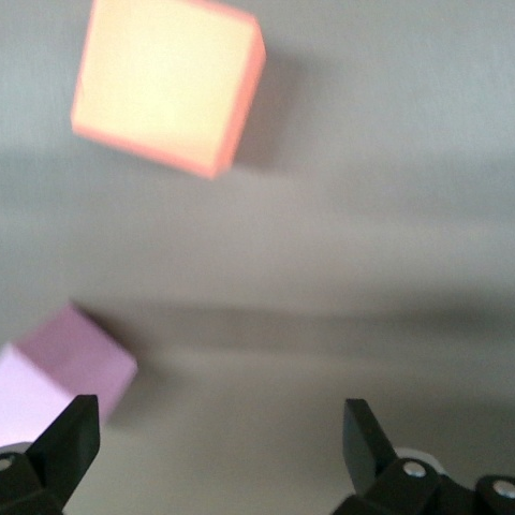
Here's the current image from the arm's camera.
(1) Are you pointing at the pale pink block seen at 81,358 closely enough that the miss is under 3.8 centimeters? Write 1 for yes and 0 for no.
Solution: 0
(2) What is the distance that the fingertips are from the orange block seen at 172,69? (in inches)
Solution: 5.5 inches
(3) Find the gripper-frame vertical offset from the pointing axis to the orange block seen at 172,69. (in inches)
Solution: up 5.4 inches
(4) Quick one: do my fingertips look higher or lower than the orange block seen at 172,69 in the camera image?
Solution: lower
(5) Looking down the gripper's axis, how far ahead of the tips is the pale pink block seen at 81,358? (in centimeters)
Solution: 6.7 centimeters
